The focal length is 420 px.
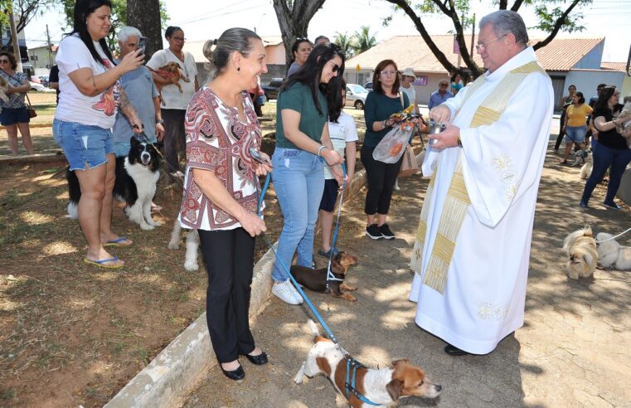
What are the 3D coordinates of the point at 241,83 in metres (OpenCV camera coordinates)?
(-0.41, -0.67, 2.33)

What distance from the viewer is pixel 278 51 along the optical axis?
5206 centimetres

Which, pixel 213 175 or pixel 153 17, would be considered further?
pixel 153 17

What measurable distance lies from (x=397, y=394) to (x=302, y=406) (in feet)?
2.38

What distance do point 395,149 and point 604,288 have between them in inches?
107

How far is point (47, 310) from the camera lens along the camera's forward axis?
3.19 m

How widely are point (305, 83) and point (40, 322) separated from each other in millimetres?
2653

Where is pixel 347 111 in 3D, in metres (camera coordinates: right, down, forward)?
(1.90, -5.42, 24.47)

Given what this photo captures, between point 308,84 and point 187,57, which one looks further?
point 187,57

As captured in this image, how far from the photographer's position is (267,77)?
36.8m

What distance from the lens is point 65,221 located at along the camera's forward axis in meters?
5.03

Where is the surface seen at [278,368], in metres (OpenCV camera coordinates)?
(-0.27, 1.20, 3.04)

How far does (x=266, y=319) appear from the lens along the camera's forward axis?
12.0 ft

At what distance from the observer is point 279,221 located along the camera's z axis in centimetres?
571

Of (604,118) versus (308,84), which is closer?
(308,84)

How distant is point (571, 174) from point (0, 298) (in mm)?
11210

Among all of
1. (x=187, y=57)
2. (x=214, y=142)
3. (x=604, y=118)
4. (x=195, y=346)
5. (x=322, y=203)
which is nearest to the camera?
(x=214, y=142)

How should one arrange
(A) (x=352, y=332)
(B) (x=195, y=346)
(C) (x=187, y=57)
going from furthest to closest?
1. (C) (x=187, y=57)
2. (A) (x=352, y=332)
3. (B) (x=195, y=346)

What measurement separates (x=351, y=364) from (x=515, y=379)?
135 cm

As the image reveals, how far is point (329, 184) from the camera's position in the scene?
4.43 m

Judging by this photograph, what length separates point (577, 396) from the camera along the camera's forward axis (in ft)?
9.50

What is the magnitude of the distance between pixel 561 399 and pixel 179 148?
5.73 metres

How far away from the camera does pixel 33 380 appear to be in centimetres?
252
